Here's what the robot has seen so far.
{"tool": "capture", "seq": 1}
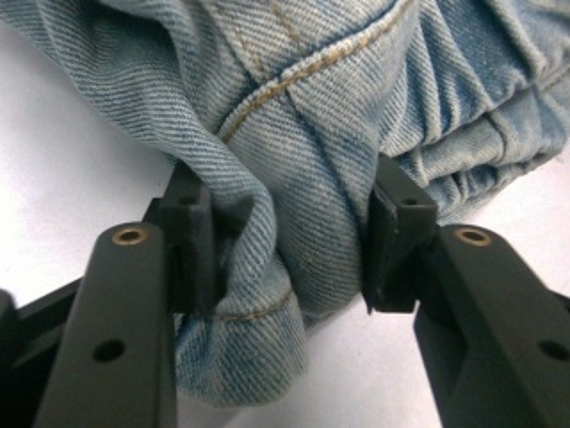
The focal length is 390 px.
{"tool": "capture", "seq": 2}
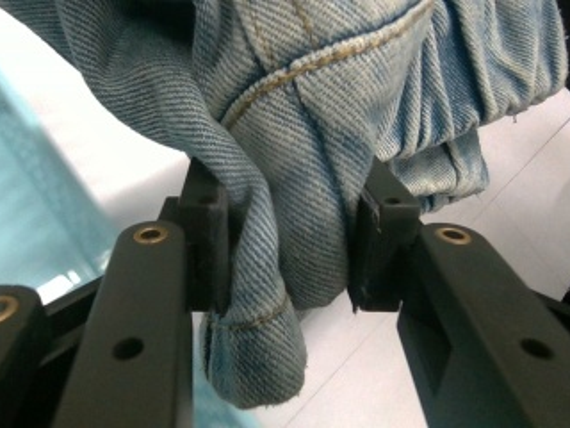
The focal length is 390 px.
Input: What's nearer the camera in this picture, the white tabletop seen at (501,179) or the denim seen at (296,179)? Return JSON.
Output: {"value": "denim"}
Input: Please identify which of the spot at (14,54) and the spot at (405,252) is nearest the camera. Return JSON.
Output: {"value": "spot at (405,252)"}
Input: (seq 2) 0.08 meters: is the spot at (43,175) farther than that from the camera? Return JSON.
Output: {"value": true}
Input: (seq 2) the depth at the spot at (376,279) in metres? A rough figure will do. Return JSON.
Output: {"value_m": 0.09}
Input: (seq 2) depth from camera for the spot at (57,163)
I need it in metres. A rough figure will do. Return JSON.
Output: {"value_m": 0.16}
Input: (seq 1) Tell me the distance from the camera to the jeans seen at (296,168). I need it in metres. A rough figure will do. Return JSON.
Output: {"value_m": 0.08}
